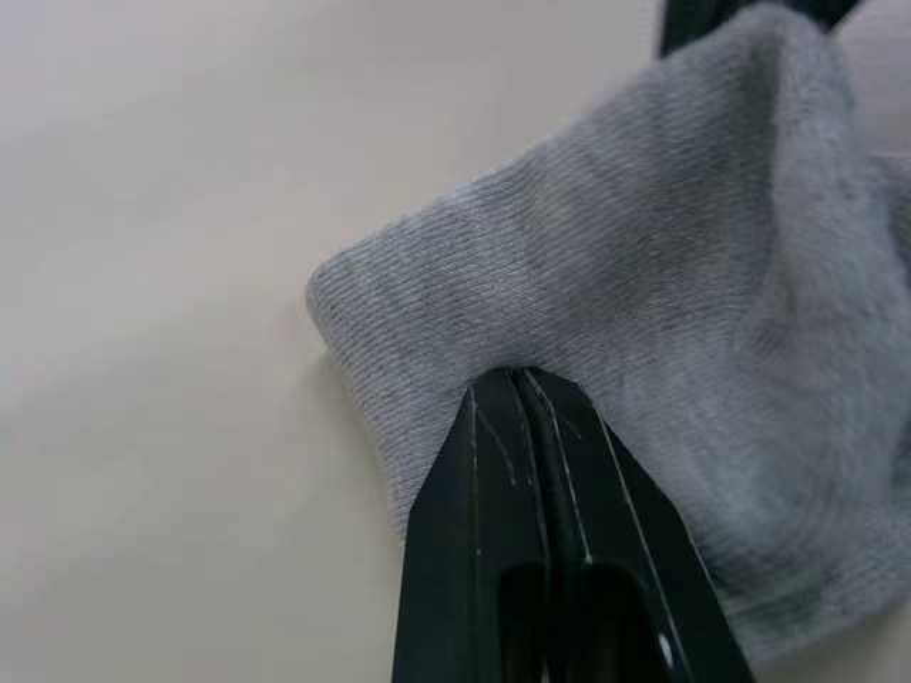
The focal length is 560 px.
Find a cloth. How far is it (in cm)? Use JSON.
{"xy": [693, 255], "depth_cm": 8.7}
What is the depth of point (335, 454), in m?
0.101
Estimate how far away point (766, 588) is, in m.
0.070
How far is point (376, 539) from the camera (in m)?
0.093
